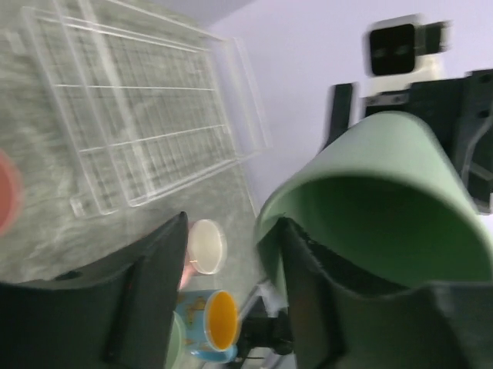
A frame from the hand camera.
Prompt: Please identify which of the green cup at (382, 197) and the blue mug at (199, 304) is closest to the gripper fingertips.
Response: green cup

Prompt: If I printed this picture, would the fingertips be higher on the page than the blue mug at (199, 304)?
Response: yes

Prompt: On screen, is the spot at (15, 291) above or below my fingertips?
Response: below

